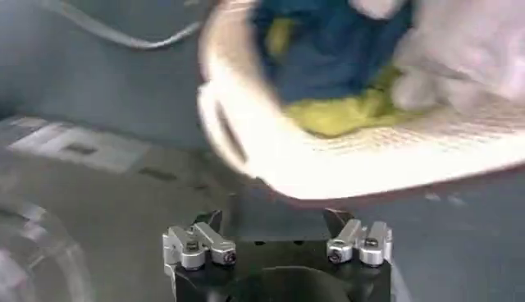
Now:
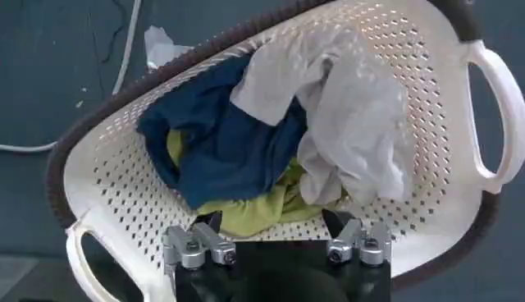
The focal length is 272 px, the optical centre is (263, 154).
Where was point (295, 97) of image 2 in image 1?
out of view
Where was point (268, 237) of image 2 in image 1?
[350, 141]
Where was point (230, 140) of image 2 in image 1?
[333, 33]
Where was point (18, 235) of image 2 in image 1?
[135, 123]
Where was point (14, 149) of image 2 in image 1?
[134, 46]
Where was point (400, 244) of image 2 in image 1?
[501, 144]
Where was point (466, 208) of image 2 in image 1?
out of view
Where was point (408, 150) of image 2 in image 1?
out of view
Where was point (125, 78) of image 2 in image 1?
out of view
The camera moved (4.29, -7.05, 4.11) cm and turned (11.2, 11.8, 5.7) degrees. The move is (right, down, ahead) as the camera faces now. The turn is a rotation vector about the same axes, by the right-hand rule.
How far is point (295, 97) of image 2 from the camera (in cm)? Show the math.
Same point in image 1: out of view, so can't triangulate
Depth by eye ≈ 33.3 cm
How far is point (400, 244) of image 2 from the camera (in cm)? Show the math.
Same point in image 1: (501, 144)
Lens distortion: small
With the camera's turn undone = (501, 144) rotated by (-11.2, -11.8, -5.7) degrees = (418, 177)
Disparity in y = 177 - 244 = -67 px
Pixels from centre = 177 - 154 = 23 px
Depth = (focal length * move down - pixels from centre * move ahead) / disparity = (272 * (-7.05) - 23 * 4.11) / (-67) = (-1917.6 - 94.53) / (-67) = -2012.13 / (-67) = 30.0 cm
